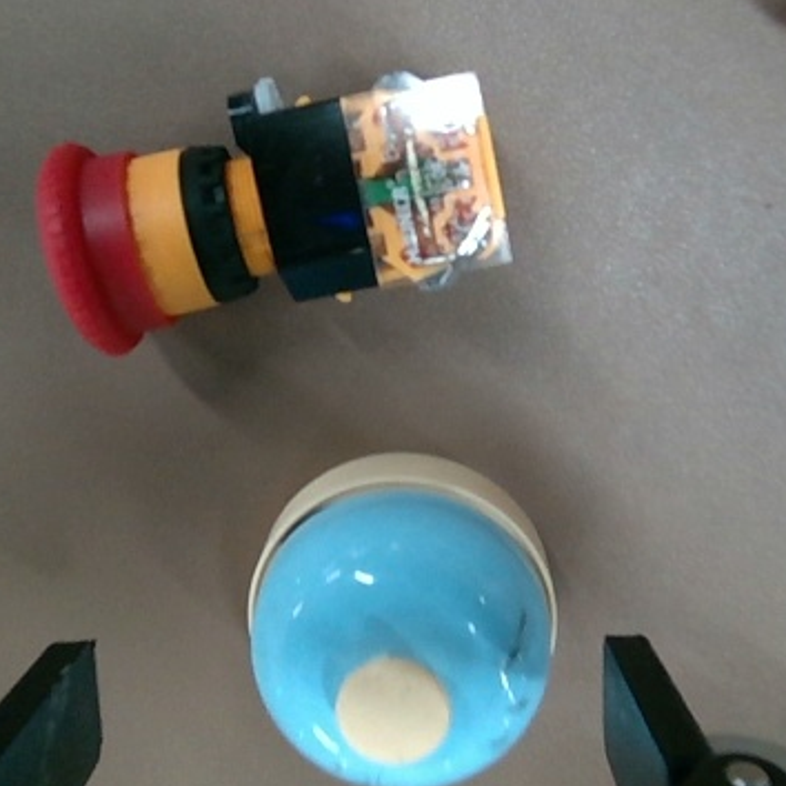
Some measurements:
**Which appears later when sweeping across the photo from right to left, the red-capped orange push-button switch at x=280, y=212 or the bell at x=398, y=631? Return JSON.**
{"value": "the red-capped orange push-button switch"}

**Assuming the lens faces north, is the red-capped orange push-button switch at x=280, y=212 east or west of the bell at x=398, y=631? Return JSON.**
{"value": "west"}

